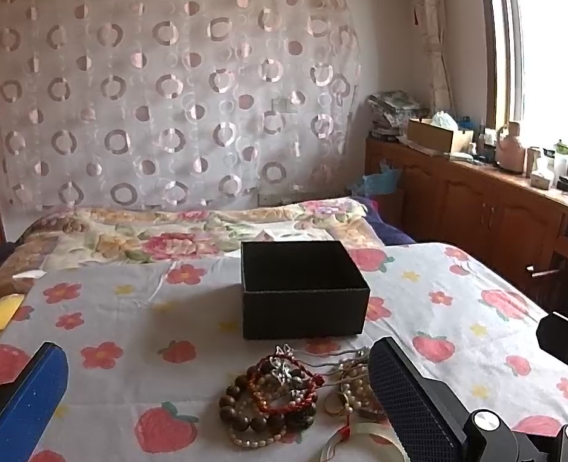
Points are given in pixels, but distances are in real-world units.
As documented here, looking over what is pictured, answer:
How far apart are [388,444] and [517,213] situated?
145.4 centimetres

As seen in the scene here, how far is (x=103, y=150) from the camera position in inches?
77.13

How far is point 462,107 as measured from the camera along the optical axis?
6.793 feet

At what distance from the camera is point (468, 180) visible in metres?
1.626

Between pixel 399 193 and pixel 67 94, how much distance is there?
2.007 meters

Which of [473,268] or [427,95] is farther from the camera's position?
[427,95]

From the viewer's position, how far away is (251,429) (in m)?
0.258

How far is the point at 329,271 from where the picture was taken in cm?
47.5

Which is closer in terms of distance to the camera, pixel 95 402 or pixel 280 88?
pixel 95 402

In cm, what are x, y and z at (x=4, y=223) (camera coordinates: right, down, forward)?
(-173.8, -5.8, 186.5)

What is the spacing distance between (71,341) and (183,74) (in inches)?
77.05

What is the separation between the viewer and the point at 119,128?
1.950 m

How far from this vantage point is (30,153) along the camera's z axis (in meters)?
1.805

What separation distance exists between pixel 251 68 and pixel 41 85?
125.6 centimetres

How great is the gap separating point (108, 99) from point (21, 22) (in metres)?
0.775

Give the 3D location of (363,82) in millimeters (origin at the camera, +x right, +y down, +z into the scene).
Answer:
(559, -983, 2325)

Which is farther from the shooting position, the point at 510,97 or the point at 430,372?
the point at 510,97

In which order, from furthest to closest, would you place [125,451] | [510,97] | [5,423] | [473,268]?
[510,97], [473,268], [125,451], [5,423]

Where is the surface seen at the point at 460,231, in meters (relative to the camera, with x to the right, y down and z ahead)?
(0.884, 0.001, 1.712)

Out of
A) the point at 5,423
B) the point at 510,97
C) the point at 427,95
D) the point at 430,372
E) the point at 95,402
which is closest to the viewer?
the point at 5,423

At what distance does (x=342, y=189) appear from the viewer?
2499mm

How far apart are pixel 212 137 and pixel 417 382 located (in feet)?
7.198

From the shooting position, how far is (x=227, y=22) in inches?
76.18
